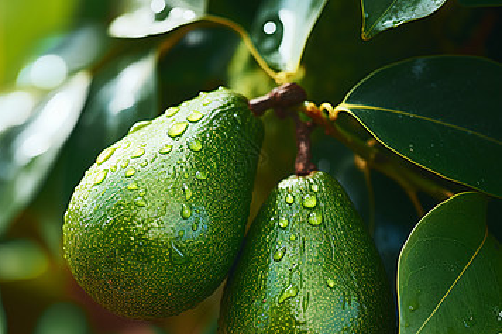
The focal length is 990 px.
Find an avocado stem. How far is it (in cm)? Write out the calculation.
Position in the image: (303, 145)
Edges: (296, 113), (305, 175)
Apparent size = √((305 − 296)² + (175 − 113)²) = 63 px
Real size ≈ 2.6 cm
Depth = focal length × real size ÷ apparent size = 990 × 2.6 ÷ 63 = 40.9 cm
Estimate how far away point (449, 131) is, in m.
0.40
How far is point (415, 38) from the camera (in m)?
0.49
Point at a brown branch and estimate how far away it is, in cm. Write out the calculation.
Position in the image: (279, 100)
Edges: (250, 107), (305, 92)
Apparent size = √((305 − 250)² + (107 − 92)²) = 57 px
Real size ≈ 2.4 cm
Depth = focal length × real size ÷ apparent size = 990 × 2.4 ÷ 57 = 41.7 cm
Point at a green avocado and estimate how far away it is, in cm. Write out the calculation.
Position in the image: (165, 209)
Edges: (100, 302), (241, 96)
Apparent size = √((241 − 100)² + (302 − 96)²) = 250 px
Real size ≈ 9.8 cm
Depth = focal length × real size ÷ apparent size = 990 × 9.8 ÷ 250 = 38.8 cm
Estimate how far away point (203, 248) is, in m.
0.39
